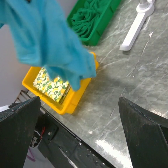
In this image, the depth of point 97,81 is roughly 50.7 centimeters.
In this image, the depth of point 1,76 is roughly 69.8 centimeters.
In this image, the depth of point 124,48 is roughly 46.9 centimeters.
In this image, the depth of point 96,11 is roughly 63.2 centimeters.
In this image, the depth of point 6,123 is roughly 8.6 centimeters.
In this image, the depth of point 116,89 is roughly 45.0 centimeters.
